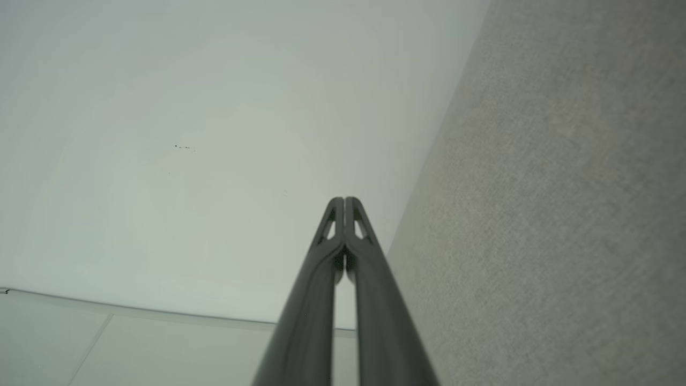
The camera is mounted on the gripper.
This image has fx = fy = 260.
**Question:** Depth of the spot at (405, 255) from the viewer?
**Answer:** About 15.5 in

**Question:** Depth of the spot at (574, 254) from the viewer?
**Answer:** About 5.5 in

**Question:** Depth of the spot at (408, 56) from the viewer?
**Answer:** About 19.8 in

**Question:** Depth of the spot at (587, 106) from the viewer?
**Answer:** About 5.7 in

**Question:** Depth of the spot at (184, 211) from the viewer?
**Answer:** About 25.5 in

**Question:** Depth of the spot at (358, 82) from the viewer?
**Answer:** About 20.8 in

